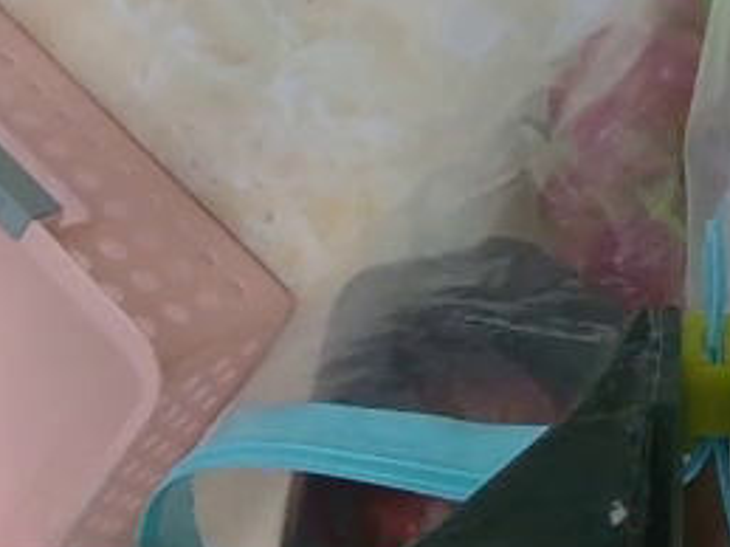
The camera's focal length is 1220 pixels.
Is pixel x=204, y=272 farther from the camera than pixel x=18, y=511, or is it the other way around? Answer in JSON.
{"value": "pixel x=18, y=511"}
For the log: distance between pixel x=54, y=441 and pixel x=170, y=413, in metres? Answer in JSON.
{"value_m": 0.136}
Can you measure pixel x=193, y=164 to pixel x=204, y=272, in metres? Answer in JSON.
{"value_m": 0.049}
